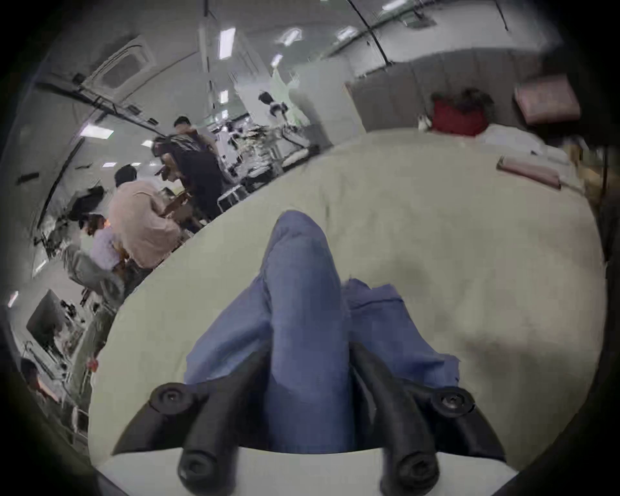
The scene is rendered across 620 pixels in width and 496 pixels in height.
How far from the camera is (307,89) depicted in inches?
88.86

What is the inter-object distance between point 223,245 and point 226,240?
28 millimetres

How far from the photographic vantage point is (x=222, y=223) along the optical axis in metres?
0.687

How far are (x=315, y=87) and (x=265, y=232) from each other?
10.564 feet

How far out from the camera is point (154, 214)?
3.329 ft

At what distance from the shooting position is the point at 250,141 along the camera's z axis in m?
2.981

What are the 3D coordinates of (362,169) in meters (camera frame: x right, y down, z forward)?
(0.138, -0.211, 0.451)

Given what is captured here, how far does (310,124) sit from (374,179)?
339.1 centimetres

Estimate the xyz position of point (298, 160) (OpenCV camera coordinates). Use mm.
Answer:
(-191, -1392, 2684)

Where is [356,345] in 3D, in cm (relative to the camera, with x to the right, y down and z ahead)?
(2.1, 4.5, 7.6)

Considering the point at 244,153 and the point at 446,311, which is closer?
the point at 446,311

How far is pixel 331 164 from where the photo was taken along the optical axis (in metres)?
0.624

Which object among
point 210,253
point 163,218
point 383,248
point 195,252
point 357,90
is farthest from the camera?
point 163,218

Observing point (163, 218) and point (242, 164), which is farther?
point (242, 164)

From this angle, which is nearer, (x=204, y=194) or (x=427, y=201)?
(x=427, y=201)

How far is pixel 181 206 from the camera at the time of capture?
145.8cm

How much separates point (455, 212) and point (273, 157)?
13.521 ft

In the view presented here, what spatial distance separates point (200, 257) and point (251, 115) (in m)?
5.850

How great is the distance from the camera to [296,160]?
8.814 feet

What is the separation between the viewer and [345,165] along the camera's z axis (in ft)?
1.768

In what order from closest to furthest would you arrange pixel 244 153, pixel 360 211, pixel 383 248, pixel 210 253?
pixel 383 248
pixel 360 211
pixel 210 253
pixel 244 153

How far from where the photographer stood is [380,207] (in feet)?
0.920

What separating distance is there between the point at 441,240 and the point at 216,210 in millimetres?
2148
